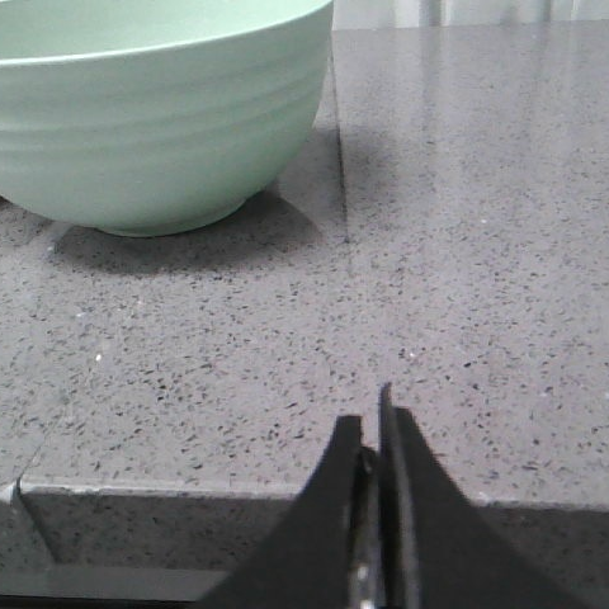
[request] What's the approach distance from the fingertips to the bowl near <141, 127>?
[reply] 5.5 in.
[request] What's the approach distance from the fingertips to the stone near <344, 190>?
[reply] 9.6 in.
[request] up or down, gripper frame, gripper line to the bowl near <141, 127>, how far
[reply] Up by 1.8 in.
